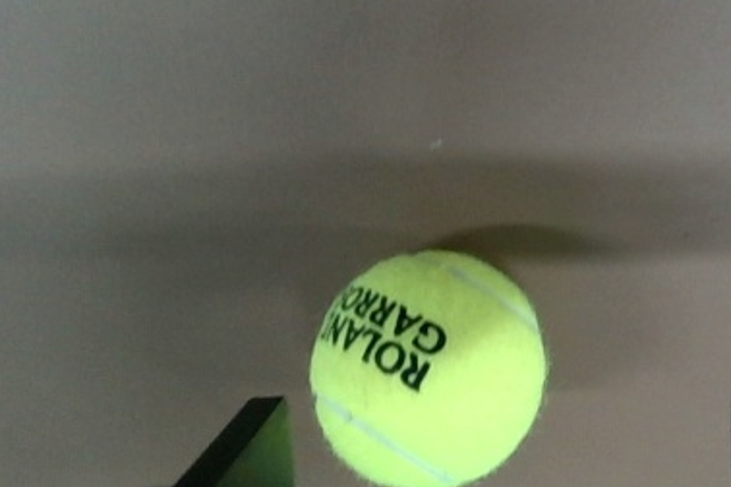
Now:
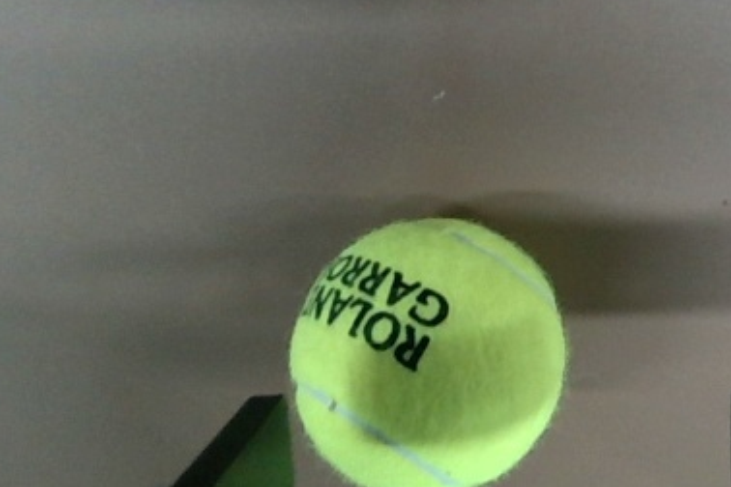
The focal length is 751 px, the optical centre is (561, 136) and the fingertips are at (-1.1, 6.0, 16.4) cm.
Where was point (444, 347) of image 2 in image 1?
[442, 371]
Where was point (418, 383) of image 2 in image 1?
[420, 401]
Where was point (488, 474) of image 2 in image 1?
[478, 472]
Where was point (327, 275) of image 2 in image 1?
[342, 304]
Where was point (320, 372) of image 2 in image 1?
[337, 389]
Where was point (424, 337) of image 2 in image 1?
[425, 363]
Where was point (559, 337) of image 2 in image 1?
[540, 356]
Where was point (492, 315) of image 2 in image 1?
[482, 343]
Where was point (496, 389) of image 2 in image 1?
[485, 405]
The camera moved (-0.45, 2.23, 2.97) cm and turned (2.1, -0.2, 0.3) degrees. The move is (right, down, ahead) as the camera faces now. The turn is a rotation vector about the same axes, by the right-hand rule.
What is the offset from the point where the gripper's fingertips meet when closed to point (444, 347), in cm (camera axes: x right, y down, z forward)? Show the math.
Match in image 1: (442, 371)
Lens distortion: small
Without the rotation = (442, 371) rotated by (-2.1, 0.2, -0.3) degrees = (445, 402)
Disparity in y = 402 - 347 = 55 px
Pixels from centre = 402 - 136 = 266 px
Depth = (focal length * move down - pixels from centre * move ahead) / disparity = (751 * 2.23 - 266 * 2.97) / 55 = (1674.73 - 790.02) / 55 = 884.71 / 55 = 16.1 cm
Right of the camera = (x - centre x) * depth / focal length = (444 - 561) * 16.1 / 751 = -2.5 cm
Down from the camera = (y - centre y) * depth / focal length = (347 - 136) * 16.1 / 751 = 4.5 cm
Offset = (right, down, depth) - fingertips = (-2.5, 4.5, 16.1) - (-1.1, 6.0, 16.4) = (-1.4, -1.5, -0.3) cm
Between the fingers? maybe
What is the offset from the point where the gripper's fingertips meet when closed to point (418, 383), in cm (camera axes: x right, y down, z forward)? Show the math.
Match in image 1: (420, 401)
Lens distortion: small
Without the rotation = (420, 401) rotated by (-2.1, 0.2, -0.3) degrees = (422, 433)
Disparity in y = 433 - 383 = 50 px
Pixels from centre = 433 - 136 = 297 px
Depth = (focal length * move down - pixels from centre * move ahead) / disparity = (751 * 2.23 - 297 * 2.97) / 50 = (1674.73 - 882.09) / 50 = 792.64 / 50 = 15.9 cm
Right of the camera = (x - centre x) * depth / focal length = (418 - 561) * 15.9 / 751 = -3.0 cm
Down from the camera = (y - centre y) * depth / focal length = (383 - 136) * 15.9 / 751 = 5.2 cm
Offset = (right, down, depth) - fingertips = (-3.0, 5.2, 15.9) - (-1.1, 6.0, 16.4) = (-1.9, -0.8, -0.5) cm
Between the fingers? yes
